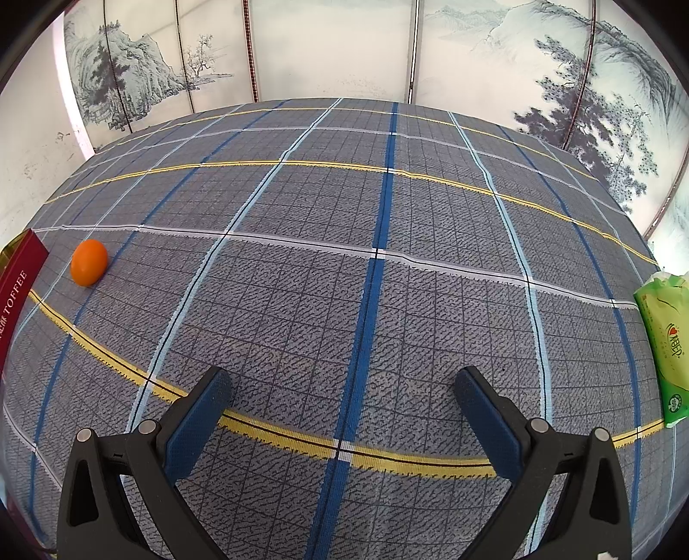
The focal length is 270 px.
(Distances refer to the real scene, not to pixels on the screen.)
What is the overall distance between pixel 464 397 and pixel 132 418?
162 mm

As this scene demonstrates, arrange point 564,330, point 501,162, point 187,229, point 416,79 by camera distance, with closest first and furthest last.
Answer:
1. point 564,330
2. point 187,229
3. point 501,162
4. point 416,79

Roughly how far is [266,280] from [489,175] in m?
0.25

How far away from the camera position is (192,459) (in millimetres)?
64

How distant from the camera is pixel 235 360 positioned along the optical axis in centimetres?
11.9

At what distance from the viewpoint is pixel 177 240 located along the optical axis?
0.17m

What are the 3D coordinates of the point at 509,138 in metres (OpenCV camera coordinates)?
(0.286, -0.268, 0.334)

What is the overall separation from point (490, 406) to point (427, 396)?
3.5 centimetres

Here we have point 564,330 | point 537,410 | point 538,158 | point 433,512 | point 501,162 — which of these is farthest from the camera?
point 538,158

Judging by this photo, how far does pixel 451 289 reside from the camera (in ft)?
0.47

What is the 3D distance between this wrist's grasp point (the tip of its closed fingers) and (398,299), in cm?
4.6

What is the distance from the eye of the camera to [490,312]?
13.5cm

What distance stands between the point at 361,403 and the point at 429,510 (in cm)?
5.8

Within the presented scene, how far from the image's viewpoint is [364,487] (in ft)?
0.28

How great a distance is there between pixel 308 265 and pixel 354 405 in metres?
0.08

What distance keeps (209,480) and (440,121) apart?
0.49 m

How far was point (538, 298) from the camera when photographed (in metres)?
0.14

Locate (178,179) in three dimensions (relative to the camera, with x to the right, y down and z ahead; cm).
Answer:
(-18.1, -12.6, 23.0)

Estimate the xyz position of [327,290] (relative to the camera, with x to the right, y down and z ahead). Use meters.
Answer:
(-0.009, -0.002, 0.143)

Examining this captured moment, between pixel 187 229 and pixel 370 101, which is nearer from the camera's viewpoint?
pixel 187 229

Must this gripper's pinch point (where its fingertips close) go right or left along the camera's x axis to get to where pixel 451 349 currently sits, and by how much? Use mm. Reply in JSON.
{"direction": "right", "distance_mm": 52}

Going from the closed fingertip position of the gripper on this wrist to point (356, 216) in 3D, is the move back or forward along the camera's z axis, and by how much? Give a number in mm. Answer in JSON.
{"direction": "forward", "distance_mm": 51}

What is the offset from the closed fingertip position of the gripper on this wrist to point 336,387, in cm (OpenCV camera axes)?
(-0.4, 0.4, -1.7)

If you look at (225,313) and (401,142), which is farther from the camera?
(401,142)

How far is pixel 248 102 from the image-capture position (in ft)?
2.31

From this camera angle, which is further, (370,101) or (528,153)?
(370,101)

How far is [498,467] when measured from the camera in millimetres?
61
